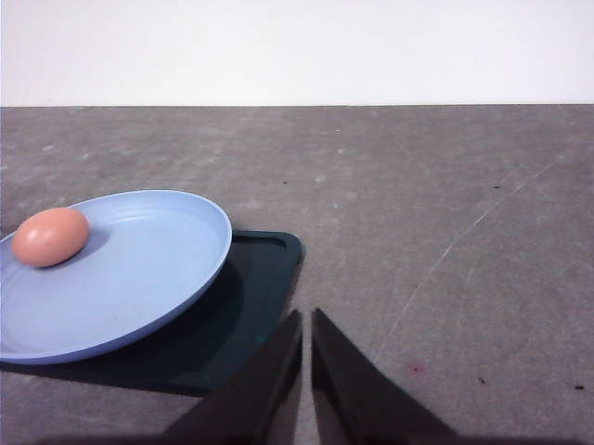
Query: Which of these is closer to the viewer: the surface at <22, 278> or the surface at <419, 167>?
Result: The surface at <22, 278>.
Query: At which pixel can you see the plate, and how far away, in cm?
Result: <149, 269>, 33.8 centimetres
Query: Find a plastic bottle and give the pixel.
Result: I'd need a view that shows the plastic bottle, and this one doesn't.
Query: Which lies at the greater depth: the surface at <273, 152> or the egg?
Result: The surface at <273, 152>.
